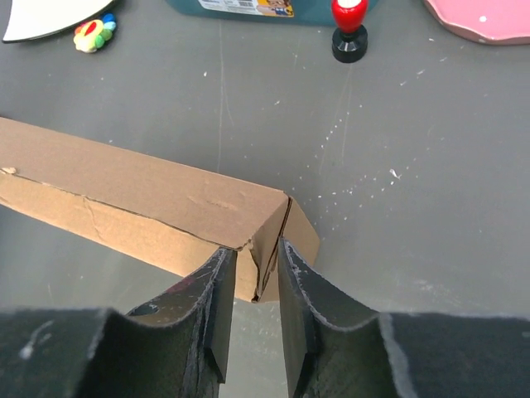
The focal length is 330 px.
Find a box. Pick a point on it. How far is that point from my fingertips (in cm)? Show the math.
Where the fingertips would meet: pixel (256, 246), depth ~ 14.9 cm
Box: pixel (166, 213), depth ~ 15.8 cm
Forward = object depth - fingertip depth = 15.8 - 14.9 = 0.9 cm
Right of the fingertips ~ -4.4 cm
Down from the fingertips ~ -1.4 cm
Total distance = sqrt(forward**2 + right**2 + down**2) = sqrt(0.9**2 + (-4.4)**2 + (-1.4)**2) = 4.7 cm
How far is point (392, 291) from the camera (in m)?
0.32
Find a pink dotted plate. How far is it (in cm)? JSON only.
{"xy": [483, 21], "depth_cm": 34.4}
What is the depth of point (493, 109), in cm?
33.1
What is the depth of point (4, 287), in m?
0.43
